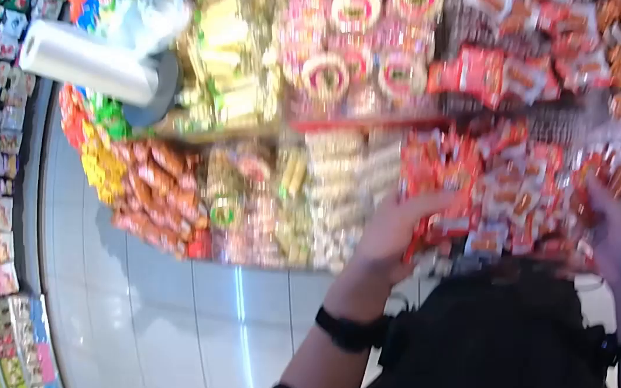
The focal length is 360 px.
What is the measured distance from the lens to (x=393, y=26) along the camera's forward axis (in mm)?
523

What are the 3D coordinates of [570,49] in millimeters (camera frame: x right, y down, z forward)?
(389, -235, 422)

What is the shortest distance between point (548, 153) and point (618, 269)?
30.9cm

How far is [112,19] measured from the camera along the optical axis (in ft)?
2.042

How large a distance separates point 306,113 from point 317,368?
1.425 ft

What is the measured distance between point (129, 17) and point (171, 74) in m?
0.165

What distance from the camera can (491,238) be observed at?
22.60 inches

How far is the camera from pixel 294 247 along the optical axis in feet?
2.679

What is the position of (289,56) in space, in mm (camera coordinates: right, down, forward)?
(-44, -229, 580)

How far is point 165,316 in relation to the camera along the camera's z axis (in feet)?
6.186

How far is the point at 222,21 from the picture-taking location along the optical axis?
0.603m

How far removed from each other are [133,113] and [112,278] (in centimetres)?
182.8

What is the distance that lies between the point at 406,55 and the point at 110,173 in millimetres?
887

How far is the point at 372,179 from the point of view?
2.067 ft

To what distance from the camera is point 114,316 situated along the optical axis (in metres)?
2.061

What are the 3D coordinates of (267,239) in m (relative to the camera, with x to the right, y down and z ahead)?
(-0.105, 0.106, 0.852)

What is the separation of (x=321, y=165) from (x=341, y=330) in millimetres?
405

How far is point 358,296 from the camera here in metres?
0.349
